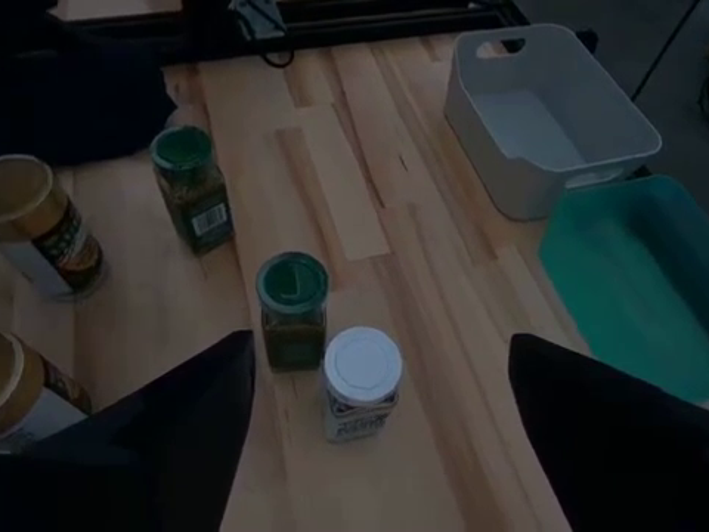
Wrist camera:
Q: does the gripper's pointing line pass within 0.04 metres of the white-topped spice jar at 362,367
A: nope
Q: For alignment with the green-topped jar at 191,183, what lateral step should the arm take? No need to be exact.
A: About 12 centimetres left, I think.
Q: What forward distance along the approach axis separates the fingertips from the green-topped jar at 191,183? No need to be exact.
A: The green-topped jar at 191,183: 26 centimetres.
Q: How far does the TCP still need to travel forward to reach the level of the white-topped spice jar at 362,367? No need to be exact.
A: 14 centimetres more.
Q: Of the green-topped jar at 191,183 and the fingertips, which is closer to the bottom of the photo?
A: The fingertips are nearer the bottom of the photo than the green-topped jar at 191,183.
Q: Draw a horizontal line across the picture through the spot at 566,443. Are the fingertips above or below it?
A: The fingertips appear above the spot at 566,443 in the picture.
